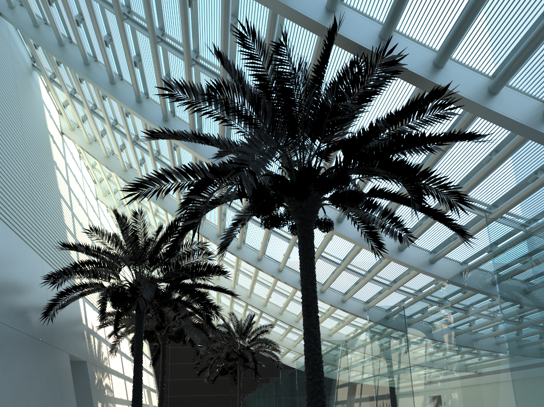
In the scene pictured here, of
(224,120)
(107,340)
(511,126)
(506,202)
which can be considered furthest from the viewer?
(107,340)

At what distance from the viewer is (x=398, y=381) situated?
5.66 m

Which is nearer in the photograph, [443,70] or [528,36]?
[528,36]

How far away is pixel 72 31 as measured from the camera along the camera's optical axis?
44.4ft

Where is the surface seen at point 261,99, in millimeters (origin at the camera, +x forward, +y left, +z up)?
(6411, 135, 1320)

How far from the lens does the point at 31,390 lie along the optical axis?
9.42m

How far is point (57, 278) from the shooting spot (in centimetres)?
1055

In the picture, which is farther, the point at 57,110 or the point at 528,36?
the point at 57,110

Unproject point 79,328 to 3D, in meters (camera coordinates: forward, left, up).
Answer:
(14.75, 6.28, -4.03)

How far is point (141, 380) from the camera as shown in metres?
11.1

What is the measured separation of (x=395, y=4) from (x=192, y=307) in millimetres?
8874

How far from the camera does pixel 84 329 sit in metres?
15.4

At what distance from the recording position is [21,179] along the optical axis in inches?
508

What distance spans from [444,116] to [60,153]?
16152 mm

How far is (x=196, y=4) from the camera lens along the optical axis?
10263mm

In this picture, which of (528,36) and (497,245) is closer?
(497,245)

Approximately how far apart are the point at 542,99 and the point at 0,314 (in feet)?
34.4

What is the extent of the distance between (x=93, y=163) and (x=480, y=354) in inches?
873

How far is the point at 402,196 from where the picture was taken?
7.26 metres

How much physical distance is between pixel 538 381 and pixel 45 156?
1665 centimetres

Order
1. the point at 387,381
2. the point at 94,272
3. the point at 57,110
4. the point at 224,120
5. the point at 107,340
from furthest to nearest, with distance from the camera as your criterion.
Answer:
the point at 57,110 > the point at 107,340 > the point at 94,272 > the point at 224,120 > the point at 387,381

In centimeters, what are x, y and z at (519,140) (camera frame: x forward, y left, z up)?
(833, -423, 106)

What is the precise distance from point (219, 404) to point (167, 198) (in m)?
20.4
